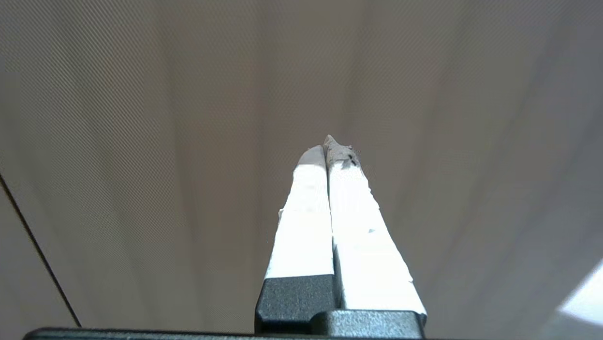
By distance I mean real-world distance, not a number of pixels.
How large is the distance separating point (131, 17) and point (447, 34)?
180mm

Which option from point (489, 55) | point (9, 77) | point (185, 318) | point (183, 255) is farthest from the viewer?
point (185, 318)

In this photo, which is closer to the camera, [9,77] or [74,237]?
[9,77]

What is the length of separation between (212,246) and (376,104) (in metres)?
0.154

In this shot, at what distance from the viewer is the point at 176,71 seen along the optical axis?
0.605 ft

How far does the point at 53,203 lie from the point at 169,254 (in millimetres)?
81

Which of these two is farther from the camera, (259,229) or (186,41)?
(259,229)

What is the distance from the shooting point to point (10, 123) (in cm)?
16.8

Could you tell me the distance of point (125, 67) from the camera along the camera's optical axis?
17.3 centimetres

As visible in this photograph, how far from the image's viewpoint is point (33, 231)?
0.695ft

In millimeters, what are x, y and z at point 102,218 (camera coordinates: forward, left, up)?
(207, 134, -32)

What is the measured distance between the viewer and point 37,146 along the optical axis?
176 millimetres

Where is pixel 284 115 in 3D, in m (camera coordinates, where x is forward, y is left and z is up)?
(0.206, 0.011, 0.036)

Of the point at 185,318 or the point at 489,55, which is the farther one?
the point at 185,318

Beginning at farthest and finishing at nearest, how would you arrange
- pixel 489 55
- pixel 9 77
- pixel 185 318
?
pixel 185 318
pixel 489 55
pixel 9 77

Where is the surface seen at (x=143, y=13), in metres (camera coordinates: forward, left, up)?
(0.171, 0.088, 0.087)

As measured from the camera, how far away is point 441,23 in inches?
7.03

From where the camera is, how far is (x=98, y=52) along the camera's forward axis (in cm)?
16.8

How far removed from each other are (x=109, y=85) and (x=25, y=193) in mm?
96

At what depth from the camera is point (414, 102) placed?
20.2 cm

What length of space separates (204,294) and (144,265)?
2.10 inches

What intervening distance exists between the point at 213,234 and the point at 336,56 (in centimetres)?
14.8

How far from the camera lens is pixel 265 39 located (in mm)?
181
